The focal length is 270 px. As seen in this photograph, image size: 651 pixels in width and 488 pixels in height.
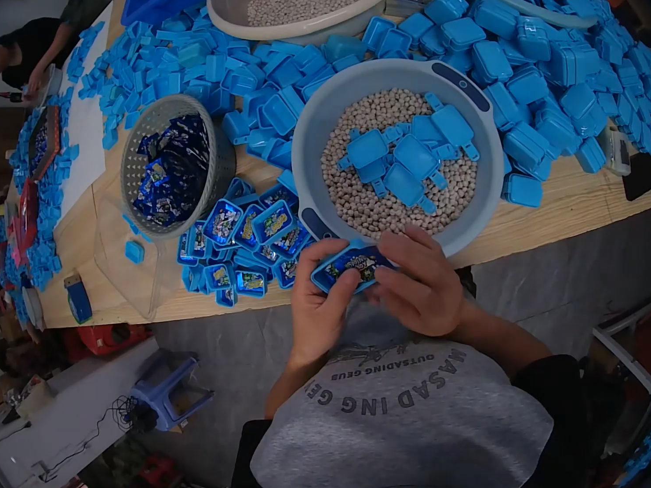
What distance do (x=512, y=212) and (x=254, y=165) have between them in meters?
0.427

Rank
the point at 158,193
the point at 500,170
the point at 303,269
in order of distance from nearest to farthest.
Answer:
the point at 303,269 < the point at 500,170 < the point at 158,193

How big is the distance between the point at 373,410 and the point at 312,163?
0.295m

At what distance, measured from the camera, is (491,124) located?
0.849ft

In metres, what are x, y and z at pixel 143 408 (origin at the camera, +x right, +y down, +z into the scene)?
(-1.092, 0.983, 1.123)

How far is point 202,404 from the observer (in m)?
1.588

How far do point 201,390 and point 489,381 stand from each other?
2113 mm

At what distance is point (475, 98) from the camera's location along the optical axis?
256 millimetres

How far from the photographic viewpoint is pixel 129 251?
529mm

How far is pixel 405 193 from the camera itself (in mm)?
347

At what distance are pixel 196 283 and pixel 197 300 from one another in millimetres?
50

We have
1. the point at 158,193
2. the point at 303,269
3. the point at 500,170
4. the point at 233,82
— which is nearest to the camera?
the point at 303,269

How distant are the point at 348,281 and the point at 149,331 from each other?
2217 mm

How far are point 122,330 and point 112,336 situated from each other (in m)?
0.093

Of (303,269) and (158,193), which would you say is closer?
(303,269)

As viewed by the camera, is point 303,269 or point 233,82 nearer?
point 303,269

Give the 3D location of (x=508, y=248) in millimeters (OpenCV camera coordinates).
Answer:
(283, 5, 348)

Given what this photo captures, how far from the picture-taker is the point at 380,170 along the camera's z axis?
353 mm

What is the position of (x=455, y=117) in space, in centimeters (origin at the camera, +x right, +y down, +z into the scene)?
(16.9, -16.5, 29.5)

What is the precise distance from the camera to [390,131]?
1.063 ft

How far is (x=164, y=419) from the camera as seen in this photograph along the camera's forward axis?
3.821ft

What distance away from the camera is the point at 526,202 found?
299 millimetres
